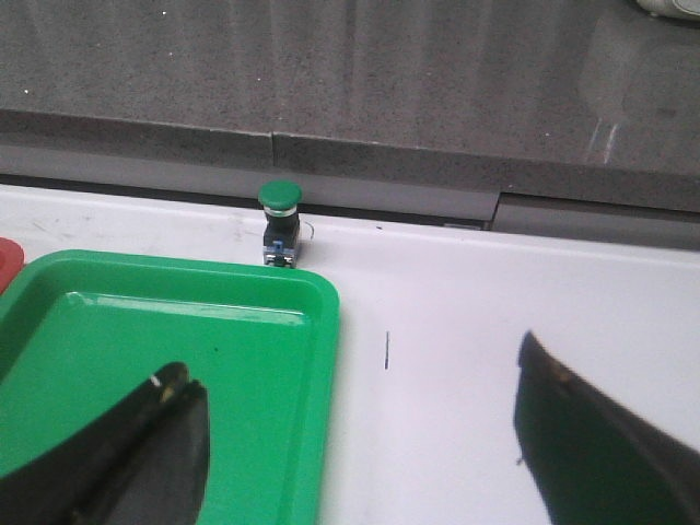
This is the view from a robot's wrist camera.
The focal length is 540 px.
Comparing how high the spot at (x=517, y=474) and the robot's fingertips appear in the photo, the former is lower.
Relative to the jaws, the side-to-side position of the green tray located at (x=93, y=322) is 8.3 inches to the left.
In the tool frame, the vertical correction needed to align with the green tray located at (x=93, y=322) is 5.5 inches down.
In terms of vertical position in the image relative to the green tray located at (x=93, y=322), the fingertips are further down.
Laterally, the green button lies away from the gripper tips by 2.5 inches to the left.
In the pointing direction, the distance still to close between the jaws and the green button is 14.0 inches.
